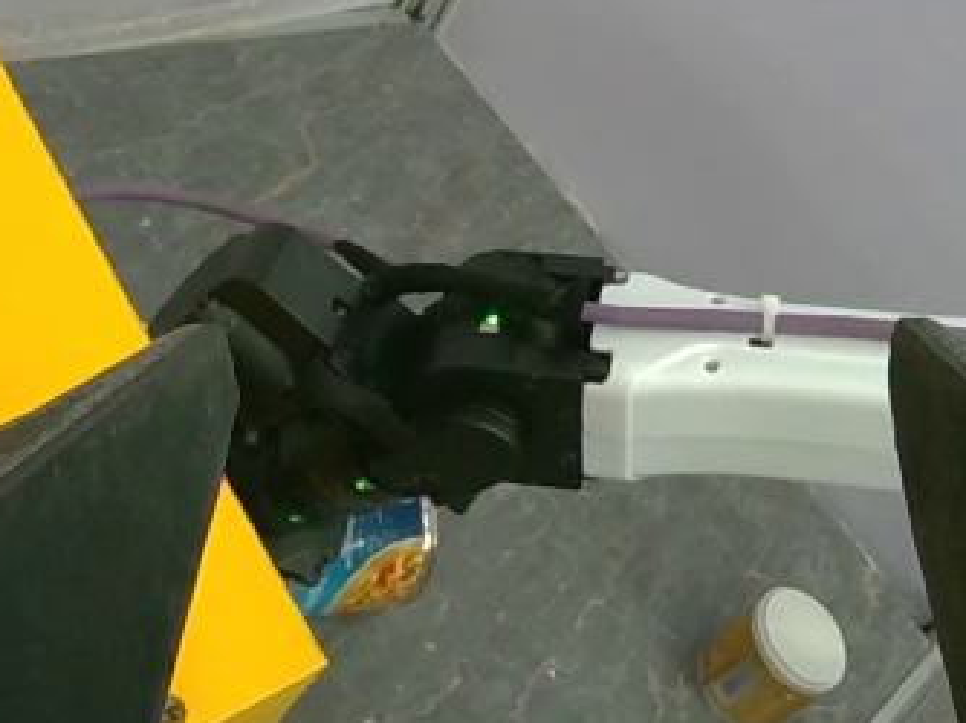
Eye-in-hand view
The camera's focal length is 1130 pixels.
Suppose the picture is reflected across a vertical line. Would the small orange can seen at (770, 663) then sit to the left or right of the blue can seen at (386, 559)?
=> Left.
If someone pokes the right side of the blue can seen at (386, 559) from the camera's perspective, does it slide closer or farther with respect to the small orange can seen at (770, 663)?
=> Farther.
